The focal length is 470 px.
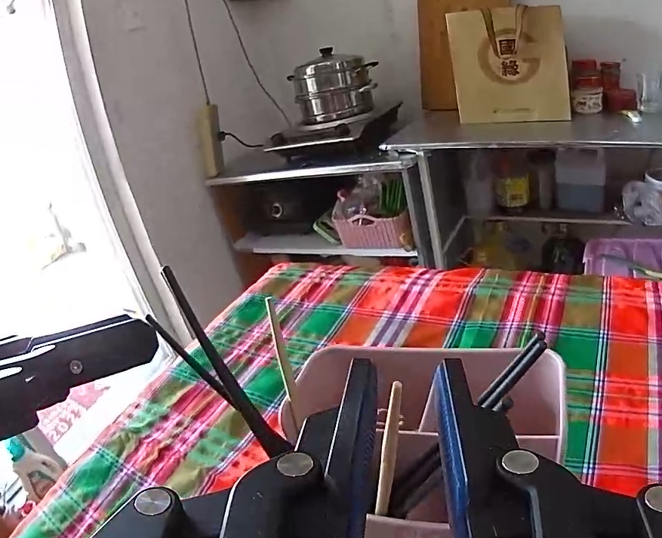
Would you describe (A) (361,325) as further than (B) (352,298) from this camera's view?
No

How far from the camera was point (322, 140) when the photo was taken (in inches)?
49.45

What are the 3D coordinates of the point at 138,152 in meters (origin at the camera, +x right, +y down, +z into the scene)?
(-0.589, -0.340, 1.288)

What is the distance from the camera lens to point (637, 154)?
1.192m

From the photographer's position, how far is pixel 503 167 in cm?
133.3

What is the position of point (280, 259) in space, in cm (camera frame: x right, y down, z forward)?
(-18.9, -3.3, 173.0)

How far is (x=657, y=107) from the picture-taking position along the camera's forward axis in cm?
103.5

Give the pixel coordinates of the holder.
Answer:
[481,377]

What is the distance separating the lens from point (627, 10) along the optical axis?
1.018 m

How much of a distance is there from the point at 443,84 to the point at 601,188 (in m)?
0.602

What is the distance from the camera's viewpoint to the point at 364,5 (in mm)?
1433

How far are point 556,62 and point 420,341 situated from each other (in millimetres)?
940

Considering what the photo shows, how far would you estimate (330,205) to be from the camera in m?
1.488

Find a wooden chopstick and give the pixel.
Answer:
(389, 444)

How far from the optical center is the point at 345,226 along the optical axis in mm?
1347

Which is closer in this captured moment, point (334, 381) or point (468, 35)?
point (334, 381)

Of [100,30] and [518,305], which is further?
[100,30]

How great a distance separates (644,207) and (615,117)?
0.308 metres

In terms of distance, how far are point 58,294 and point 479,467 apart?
135.30 inches
